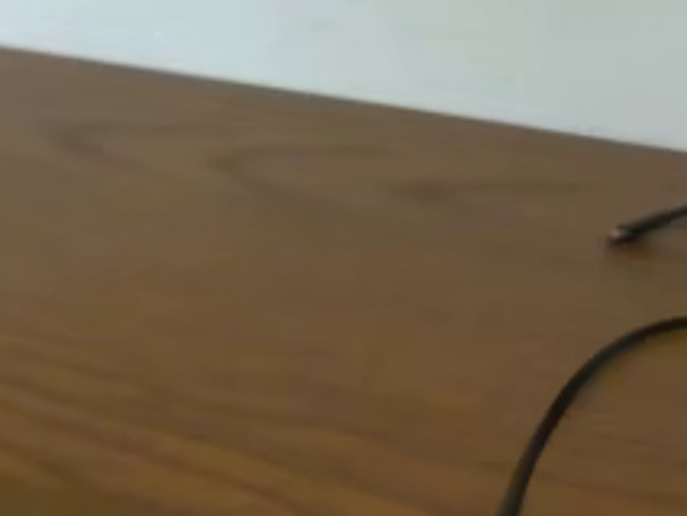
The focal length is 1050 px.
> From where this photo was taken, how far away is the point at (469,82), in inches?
24.3 inches
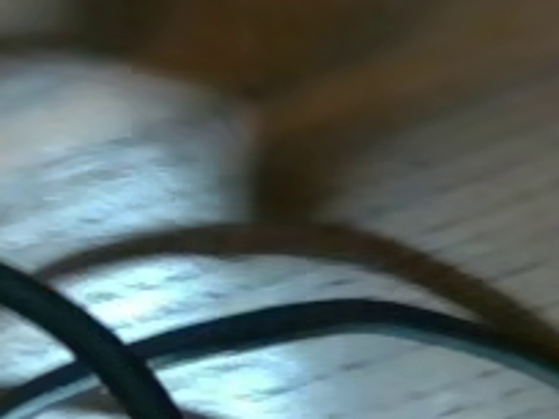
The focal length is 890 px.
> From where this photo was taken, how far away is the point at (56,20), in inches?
4.2 inches
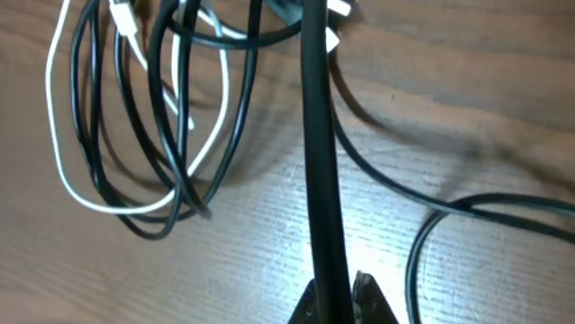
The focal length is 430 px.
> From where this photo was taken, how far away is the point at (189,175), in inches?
10.5 inches
